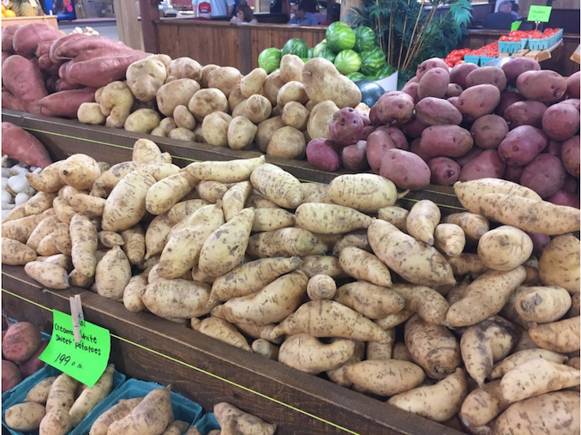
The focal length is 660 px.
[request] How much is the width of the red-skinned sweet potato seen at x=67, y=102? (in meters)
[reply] 0.06
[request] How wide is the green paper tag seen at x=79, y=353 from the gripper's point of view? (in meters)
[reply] 0.10
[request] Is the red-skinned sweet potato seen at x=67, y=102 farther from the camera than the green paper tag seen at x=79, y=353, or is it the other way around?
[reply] red-skinned sweet potato
